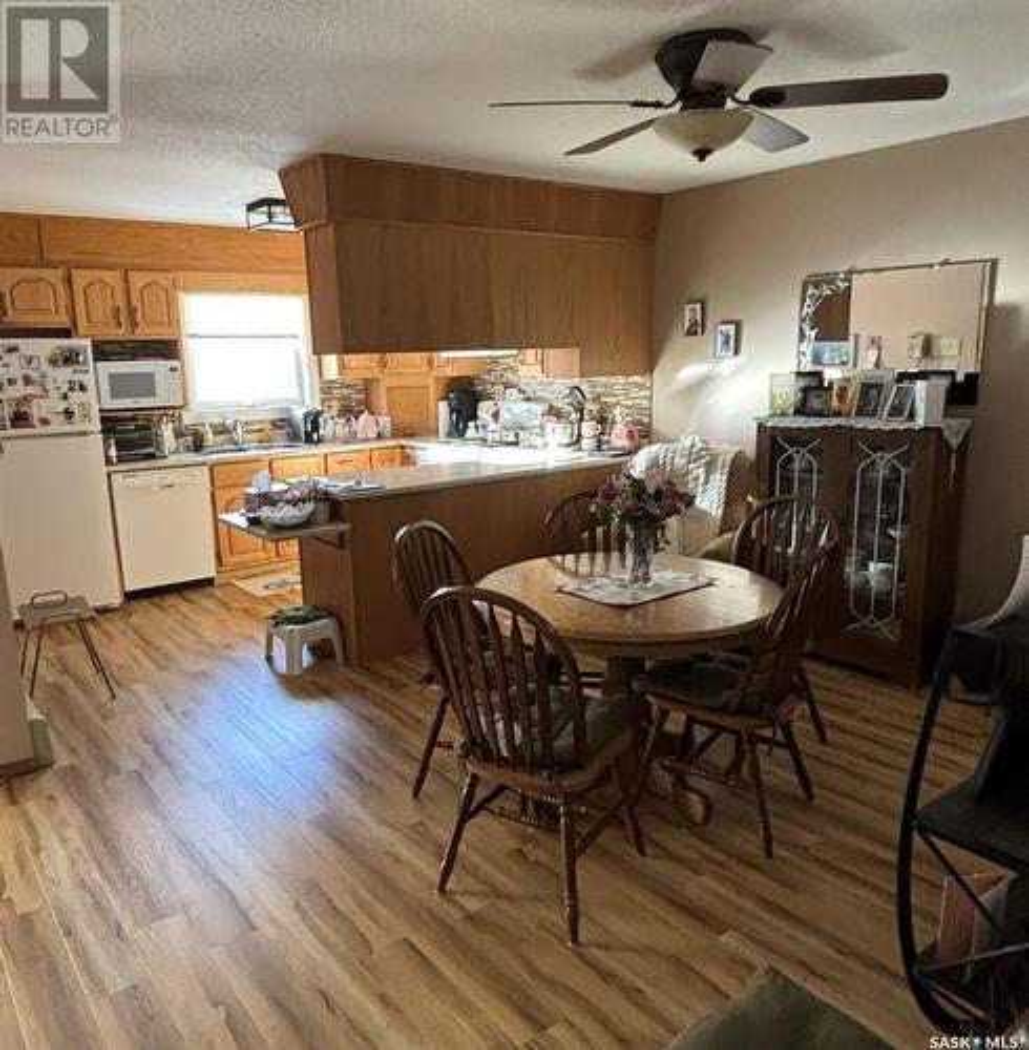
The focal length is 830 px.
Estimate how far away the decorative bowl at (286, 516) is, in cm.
385.5
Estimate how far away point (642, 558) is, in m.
2.86
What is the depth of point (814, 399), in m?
3.99
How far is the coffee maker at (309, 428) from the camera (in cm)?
624.6
